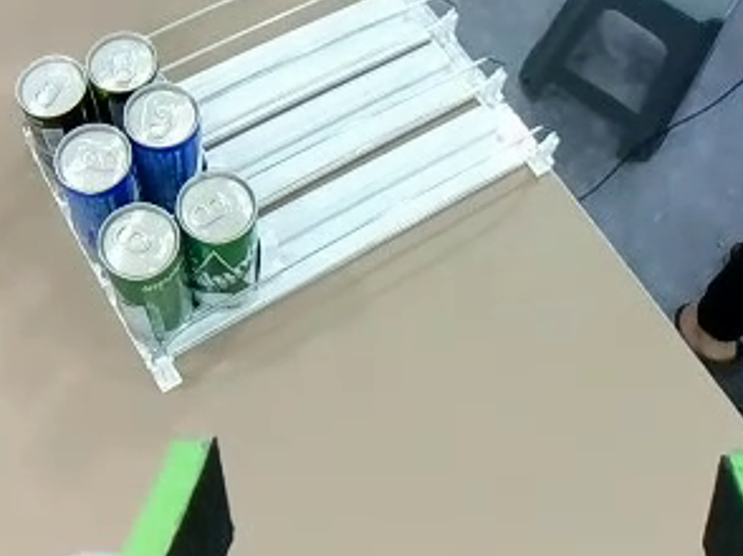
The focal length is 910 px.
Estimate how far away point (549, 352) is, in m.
0.71
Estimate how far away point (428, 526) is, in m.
0.64
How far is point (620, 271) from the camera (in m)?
0.76
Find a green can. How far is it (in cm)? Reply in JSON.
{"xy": [137, 243], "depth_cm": 54.4}
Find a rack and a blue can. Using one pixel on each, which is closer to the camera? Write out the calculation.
Rack: at (357, 117), depth ≈ 76.9 cm
Blue can: at (160, 114), depth ≈ 58.4 cm
Comparison: 58.4 < 76.9
Answer: blue can
